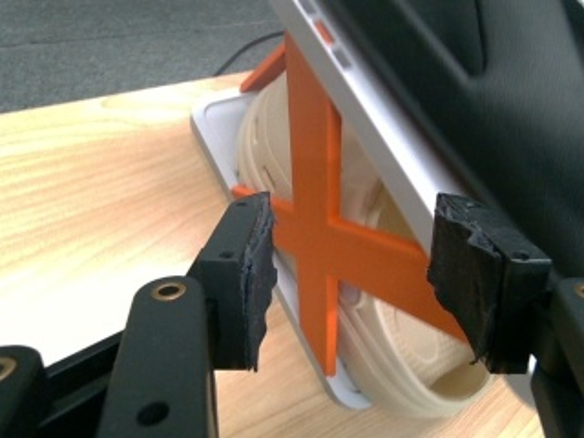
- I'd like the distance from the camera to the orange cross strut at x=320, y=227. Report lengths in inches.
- 8 inches from the camera.
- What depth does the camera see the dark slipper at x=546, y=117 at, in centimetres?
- Maybe 12 centimetres.
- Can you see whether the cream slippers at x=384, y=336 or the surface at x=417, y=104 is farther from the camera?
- That's the cream slippers at x=384, y=336.
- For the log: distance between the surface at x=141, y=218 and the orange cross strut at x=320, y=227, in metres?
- Roughly 0.14 metres.
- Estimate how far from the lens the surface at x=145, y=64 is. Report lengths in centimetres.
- I'd estimate 111 centimetres.
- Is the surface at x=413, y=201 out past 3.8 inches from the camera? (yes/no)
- yes
